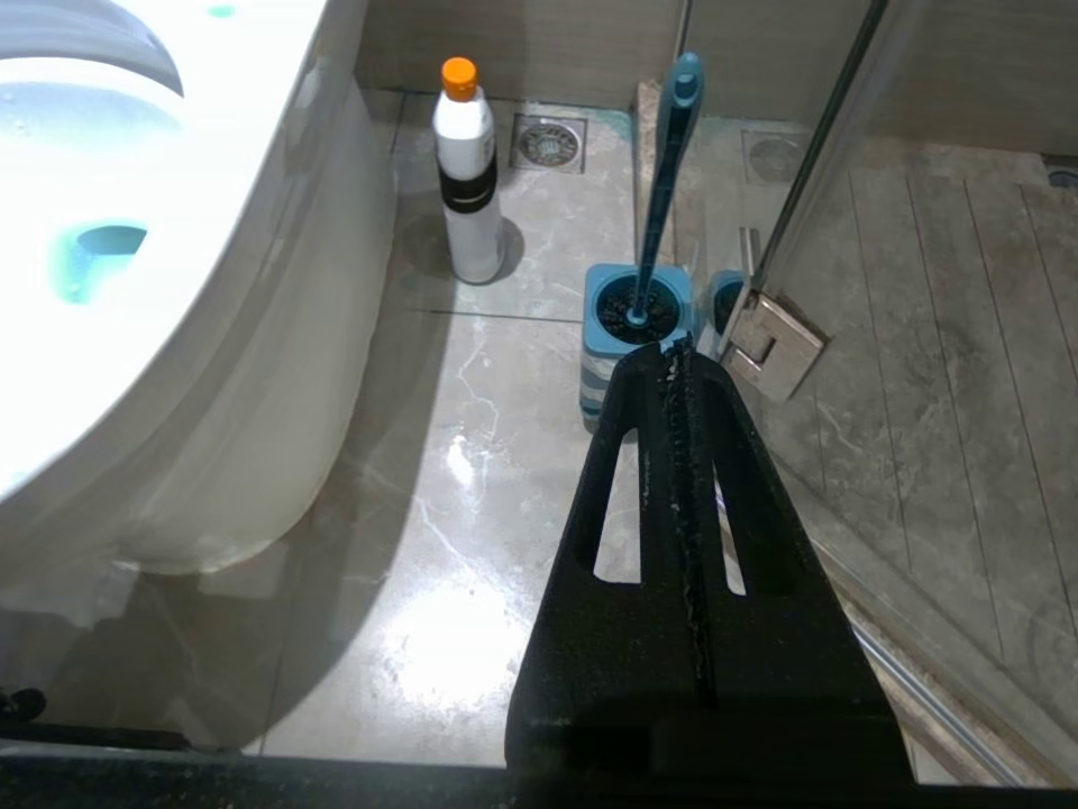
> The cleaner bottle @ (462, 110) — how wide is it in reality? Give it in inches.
Just about 2.1 in.
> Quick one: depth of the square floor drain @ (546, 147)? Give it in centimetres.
It's about 94.5 cm away.
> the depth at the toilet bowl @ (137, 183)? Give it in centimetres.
Somewhere near 55.8 cm.
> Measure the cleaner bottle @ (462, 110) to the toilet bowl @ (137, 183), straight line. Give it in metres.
I'd say 0.273 m.
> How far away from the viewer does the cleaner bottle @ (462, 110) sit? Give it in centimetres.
Around 65.4 cm.
